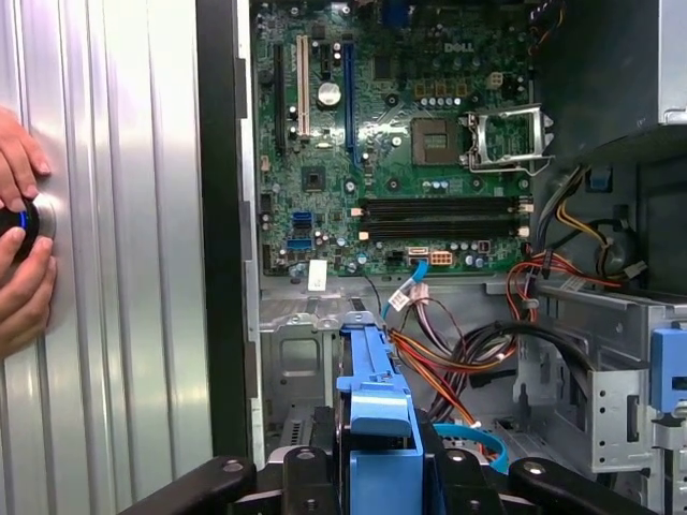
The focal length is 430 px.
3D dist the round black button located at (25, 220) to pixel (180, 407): 22 centimetres
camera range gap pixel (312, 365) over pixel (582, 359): 11 centimetres
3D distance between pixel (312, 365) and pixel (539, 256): 23 centimetres
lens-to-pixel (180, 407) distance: 40 centimetres
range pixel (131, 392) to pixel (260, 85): 31 centimetres
